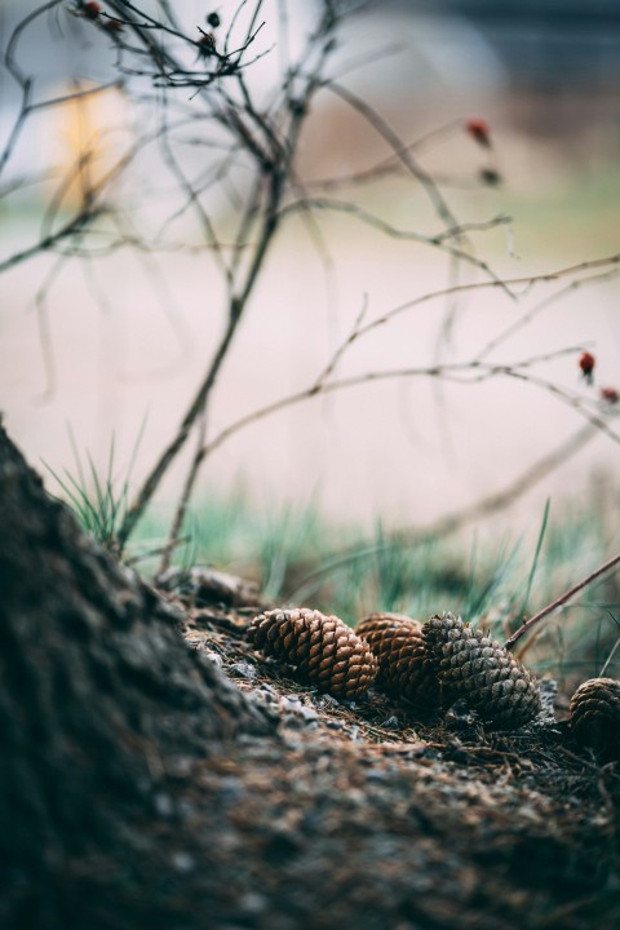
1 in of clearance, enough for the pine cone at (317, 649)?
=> No.
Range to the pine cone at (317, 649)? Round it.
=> 0.76 m.
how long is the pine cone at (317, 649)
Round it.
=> 0.09 m.
